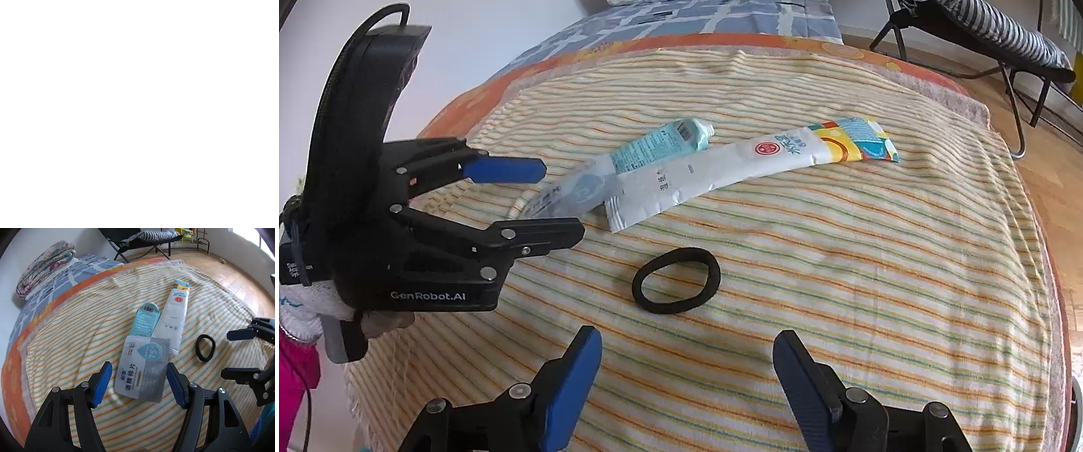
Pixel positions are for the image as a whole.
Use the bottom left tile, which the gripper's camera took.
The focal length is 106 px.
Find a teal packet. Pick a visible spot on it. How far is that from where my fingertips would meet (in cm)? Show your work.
Where the fingertips would meet: pixel (137, 364), depth: about 13.1 cm
Teal packet: pixel (146, 321), depth: about 15.7 cm
Ahead = object depth - fingertip depth = 15.7 - 13.1 = 2.6 cm
Right of the fingertips: about 1.3 cm
Down from the fingertips: about -5.8 cm
Distance = sqrt(ahead^2 + right^2 + down^2) = sqrt(2.6^2 + 1.3^2 + (-5.8)^2) = 6.5 cm
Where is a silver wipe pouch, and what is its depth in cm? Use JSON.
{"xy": [142, 369], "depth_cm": 11.6}
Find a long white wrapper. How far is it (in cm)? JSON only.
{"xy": [173, 319], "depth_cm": 14.8}
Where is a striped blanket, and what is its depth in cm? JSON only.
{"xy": [68, 348], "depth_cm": 15.2}
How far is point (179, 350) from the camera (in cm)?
13.7
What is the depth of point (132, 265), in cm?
36.0
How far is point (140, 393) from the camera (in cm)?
10.7
